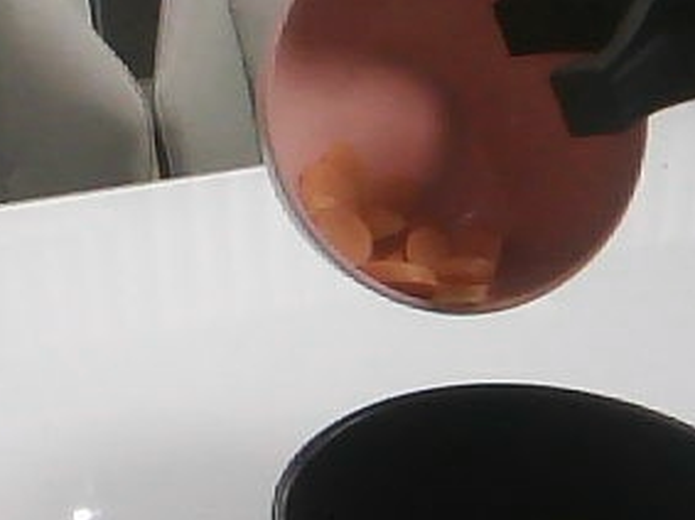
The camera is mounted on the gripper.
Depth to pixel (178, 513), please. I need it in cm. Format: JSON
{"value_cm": 53.7}
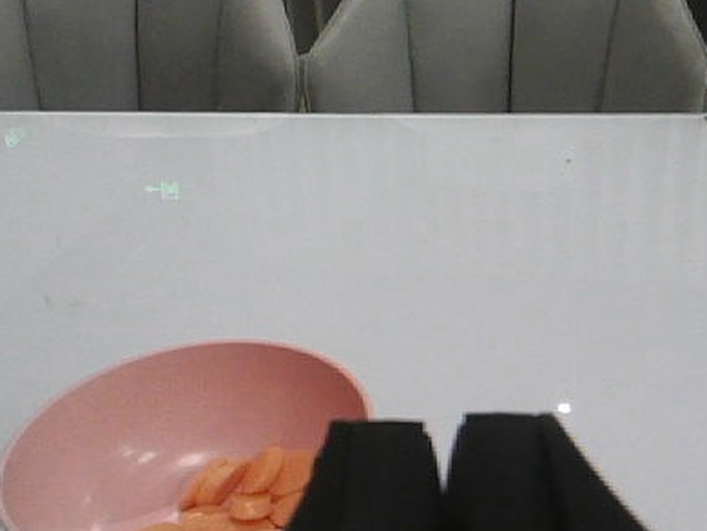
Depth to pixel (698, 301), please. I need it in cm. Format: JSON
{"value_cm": 51.8}
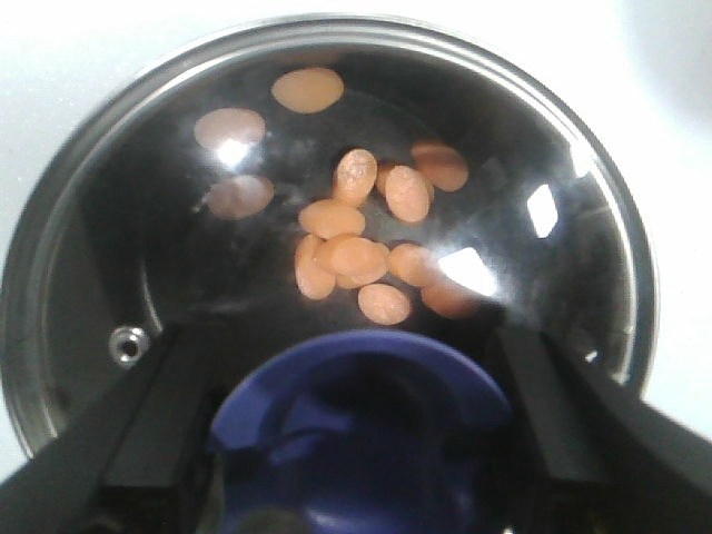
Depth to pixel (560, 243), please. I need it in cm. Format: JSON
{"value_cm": 18.5}
